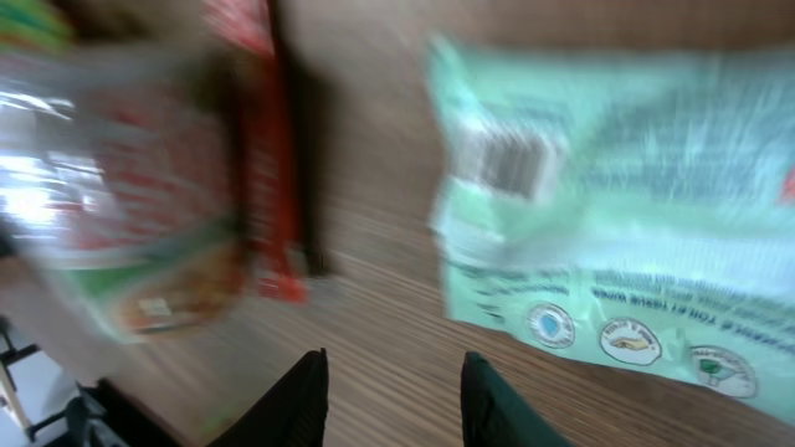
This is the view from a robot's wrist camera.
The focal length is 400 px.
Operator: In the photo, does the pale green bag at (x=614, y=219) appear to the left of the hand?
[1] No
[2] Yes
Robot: 1
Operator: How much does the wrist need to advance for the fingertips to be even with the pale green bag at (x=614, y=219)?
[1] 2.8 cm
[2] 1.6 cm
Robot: 1
